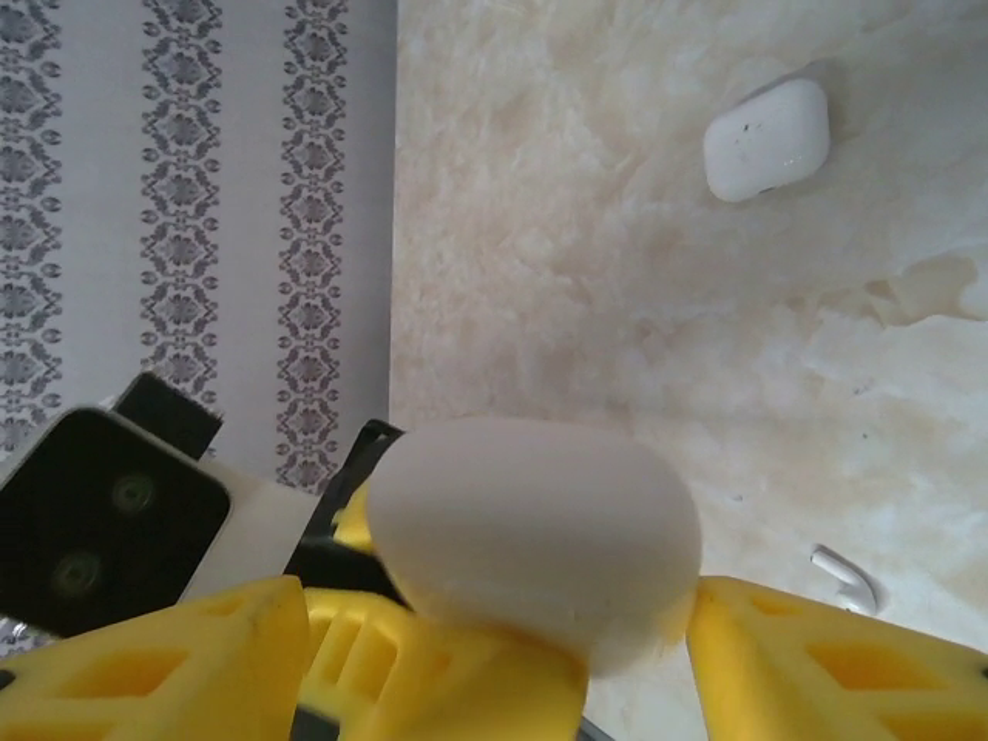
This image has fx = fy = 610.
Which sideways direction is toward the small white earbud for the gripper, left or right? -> Right.
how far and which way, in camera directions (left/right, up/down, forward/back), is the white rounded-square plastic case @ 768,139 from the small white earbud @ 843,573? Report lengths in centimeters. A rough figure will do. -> 3 cm left / 20 cm up / 1 cm forward.
